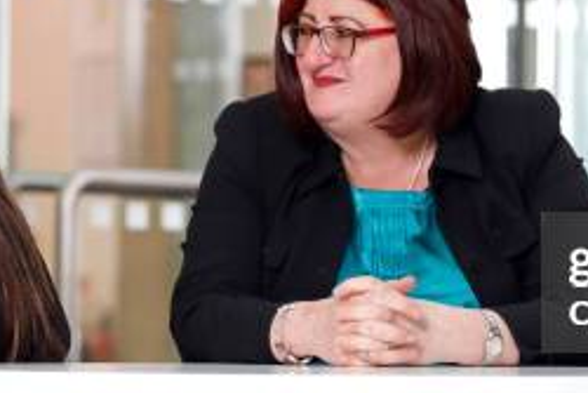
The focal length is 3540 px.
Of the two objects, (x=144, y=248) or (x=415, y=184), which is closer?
(x=415, y=184)

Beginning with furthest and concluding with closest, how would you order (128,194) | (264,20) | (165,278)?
(264,20)
(165,278)
(128,194)

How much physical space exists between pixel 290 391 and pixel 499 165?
57.3 inches

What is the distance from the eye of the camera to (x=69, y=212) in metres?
6.72

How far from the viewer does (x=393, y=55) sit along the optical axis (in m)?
4.40

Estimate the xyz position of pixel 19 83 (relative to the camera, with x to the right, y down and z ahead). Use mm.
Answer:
(-954, -394, 12373)

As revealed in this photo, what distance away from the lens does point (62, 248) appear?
6.79 m

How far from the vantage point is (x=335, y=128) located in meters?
4.39

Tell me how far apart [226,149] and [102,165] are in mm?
8339

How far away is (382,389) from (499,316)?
3.47ft

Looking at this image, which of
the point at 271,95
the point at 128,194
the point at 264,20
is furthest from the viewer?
the point at 264,20

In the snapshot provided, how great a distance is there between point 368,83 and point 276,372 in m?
1.12

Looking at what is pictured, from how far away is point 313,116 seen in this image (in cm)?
441

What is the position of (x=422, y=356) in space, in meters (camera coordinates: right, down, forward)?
(0.14, 0.17, 3.86)

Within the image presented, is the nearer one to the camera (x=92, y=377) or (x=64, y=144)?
(x=92, y=377)

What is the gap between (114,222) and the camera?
420 inches

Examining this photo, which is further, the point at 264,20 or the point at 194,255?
the point at 264,20

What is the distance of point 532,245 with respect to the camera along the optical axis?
442cm

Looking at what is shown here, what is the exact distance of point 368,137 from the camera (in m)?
4.46

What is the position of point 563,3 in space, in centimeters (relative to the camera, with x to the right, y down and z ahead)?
(99, -71, 1306)

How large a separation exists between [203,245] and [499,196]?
382 mm

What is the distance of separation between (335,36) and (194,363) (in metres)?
0.56

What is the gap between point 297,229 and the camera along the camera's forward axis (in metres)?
4.40
